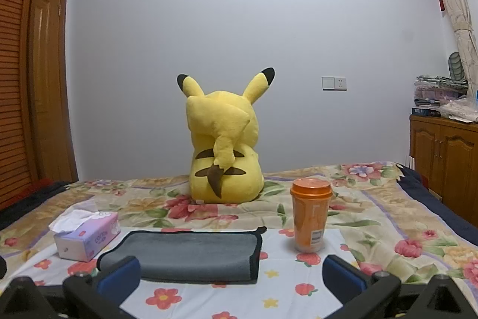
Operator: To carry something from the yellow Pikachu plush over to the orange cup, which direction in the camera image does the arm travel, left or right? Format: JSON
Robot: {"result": "right"}
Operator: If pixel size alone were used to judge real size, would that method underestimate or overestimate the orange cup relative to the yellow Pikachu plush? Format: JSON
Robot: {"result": "overestimate"}
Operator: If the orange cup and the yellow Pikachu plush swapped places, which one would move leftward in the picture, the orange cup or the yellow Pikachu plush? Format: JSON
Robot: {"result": "the orange cup"}
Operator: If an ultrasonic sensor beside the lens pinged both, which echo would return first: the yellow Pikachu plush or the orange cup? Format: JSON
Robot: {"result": "the orange cup"}
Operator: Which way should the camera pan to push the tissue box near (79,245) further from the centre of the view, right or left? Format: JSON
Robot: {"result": "right"}
